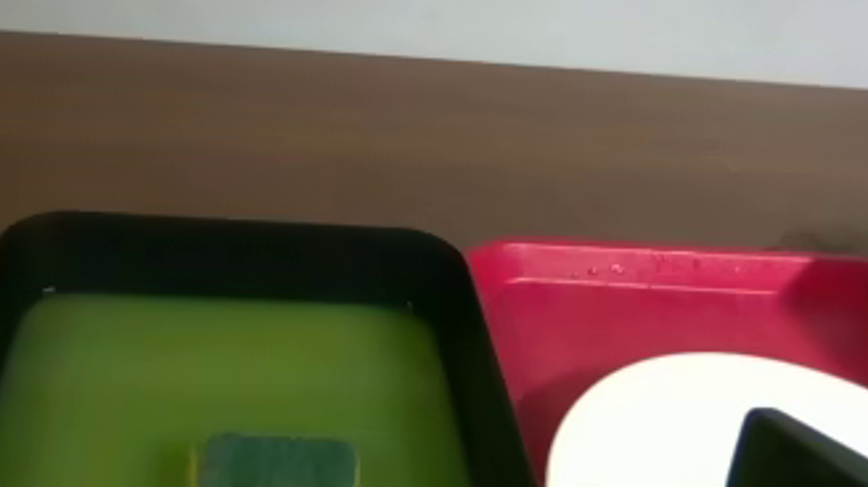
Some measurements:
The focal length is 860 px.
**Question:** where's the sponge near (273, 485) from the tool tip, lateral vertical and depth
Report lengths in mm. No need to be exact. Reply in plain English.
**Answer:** 12 mm to the left, 131 mm down and 119 mm forward, gripper frame.

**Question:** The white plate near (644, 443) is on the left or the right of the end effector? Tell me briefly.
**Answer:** Right, no doubt.

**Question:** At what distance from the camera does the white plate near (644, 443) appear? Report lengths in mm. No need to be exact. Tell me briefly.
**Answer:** The depth is 317 mm.

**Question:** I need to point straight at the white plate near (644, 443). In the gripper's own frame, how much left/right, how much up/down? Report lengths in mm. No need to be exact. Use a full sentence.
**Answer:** The gripper should go 123 mm to the right and 163 mm down.

